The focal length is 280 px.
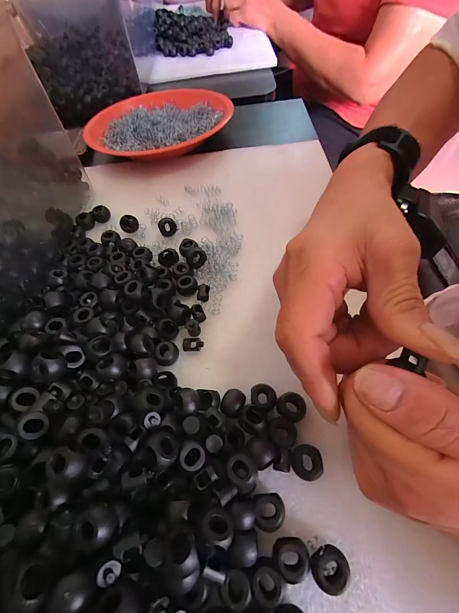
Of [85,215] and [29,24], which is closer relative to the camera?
[85,215]

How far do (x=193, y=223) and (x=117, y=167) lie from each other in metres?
0.16

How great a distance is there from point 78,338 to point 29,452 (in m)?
0.07

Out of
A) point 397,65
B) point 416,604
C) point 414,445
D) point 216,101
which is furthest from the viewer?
point 397,65

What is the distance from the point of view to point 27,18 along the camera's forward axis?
0.57 m

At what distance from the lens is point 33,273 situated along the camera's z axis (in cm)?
23.4

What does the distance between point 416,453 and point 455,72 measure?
11.36 inches

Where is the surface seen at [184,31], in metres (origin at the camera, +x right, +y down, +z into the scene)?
(-0.095, -0.576, 0.579)

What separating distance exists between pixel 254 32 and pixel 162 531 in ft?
2.86

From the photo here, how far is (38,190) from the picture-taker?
247 mm

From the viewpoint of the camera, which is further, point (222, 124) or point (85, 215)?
point (222, 124)

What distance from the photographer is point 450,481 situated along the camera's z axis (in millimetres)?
92

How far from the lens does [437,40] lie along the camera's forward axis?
0.24 meters

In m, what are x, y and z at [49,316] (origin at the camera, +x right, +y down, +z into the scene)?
(-0.128, 0.007, 0.196)

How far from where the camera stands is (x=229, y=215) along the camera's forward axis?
0.917 ft

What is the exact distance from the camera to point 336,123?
68.4cm

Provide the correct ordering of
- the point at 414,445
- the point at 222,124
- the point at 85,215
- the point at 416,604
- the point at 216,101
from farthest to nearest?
the point at 216,101 > the point at 222,124 > the point at 85,215 > the point at 416,604 > the point at 414,445

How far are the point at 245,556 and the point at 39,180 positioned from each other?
317mm

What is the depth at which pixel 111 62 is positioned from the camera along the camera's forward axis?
0.47 meters

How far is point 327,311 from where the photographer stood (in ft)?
0.39

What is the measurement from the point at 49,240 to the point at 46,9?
638 mm

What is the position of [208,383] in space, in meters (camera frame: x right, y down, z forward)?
(-0.014, 0.053, 0.191)

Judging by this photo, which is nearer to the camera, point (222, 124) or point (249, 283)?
point (249, 283)
